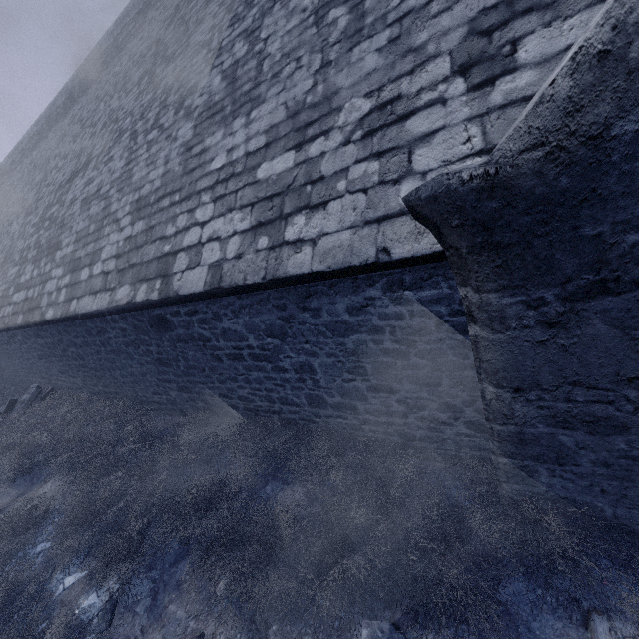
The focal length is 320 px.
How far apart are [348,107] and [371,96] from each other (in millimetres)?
238

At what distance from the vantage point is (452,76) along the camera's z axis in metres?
2.49

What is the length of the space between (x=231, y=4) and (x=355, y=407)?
21.2 ft

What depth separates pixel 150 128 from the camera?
5.76 meters

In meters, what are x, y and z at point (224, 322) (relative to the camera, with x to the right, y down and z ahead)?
(-1.26, 0.05, 4.22)

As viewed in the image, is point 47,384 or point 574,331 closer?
point 574,331

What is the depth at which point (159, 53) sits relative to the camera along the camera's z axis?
6.68m

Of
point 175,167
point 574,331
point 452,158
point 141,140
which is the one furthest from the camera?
point 141,140

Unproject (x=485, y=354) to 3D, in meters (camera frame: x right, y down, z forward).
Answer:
(1.19, 0.25, 2.29)

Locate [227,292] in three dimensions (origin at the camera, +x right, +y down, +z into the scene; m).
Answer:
(-1.03, -0.31, 3.57)

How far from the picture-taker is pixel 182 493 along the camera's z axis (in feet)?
15.6

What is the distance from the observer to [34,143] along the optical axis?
13586 mm

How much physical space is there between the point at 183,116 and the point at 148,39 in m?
4.59

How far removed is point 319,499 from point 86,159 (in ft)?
30.5

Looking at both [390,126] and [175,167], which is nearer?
[390,126]

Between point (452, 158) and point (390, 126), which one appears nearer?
point (452, 158)

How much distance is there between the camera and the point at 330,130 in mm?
3123

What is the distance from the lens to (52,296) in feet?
22.1

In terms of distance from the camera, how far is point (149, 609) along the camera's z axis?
368cm

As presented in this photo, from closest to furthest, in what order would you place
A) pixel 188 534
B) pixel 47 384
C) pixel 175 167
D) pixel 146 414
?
pixel 188 534 → pixel 175 167 → pixel 146 414 → pixel 47 384

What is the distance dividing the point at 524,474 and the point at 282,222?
3.21 meters

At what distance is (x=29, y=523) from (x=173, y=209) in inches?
232

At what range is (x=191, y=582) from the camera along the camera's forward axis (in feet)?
12.3
